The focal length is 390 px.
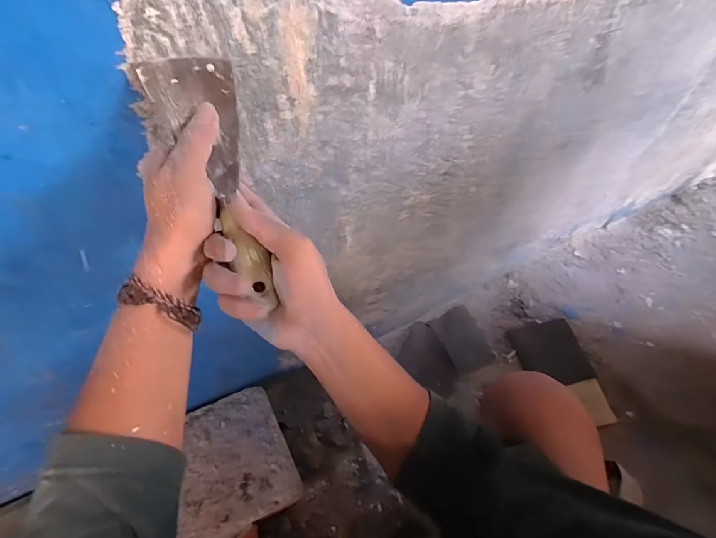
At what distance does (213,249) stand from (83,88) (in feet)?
0.52

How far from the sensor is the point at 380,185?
524mm

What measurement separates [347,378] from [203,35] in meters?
0.29

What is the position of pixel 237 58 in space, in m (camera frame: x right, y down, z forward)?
(-0.101, -0.175, 0.329)

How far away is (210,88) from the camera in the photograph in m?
0.31

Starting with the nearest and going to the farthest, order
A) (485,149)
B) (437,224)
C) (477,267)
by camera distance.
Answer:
(485,149)
(437,224)
(477,267)

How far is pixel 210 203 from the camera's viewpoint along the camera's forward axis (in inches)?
11.29

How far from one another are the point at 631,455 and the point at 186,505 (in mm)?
797

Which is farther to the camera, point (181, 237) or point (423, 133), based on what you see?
point (423, 133)

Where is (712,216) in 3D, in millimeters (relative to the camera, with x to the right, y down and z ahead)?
(1057, -156, 1178)

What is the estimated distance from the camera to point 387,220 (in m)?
0.58

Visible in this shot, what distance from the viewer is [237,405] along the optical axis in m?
0.69

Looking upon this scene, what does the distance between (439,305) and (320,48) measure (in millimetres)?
635

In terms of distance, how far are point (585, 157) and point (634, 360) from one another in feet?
1.48

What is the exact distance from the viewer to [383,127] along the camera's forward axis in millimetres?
455

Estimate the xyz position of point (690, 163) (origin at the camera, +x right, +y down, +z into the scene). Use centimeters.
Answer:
(88.1, -28.0, 104.6)

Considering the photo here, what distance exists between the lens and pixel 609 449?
2.522 ft

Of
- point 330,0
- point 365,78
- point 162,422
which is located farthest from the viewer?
point 365,78

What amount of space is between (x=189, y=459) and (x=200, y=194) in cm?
52.4

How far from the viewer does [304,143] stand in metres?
0.42

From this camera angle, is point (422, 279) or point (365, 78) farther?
point (422, 279)

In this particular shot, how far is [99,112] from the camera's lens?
0.31 meters

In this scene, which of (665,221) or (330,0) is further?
(665,221)
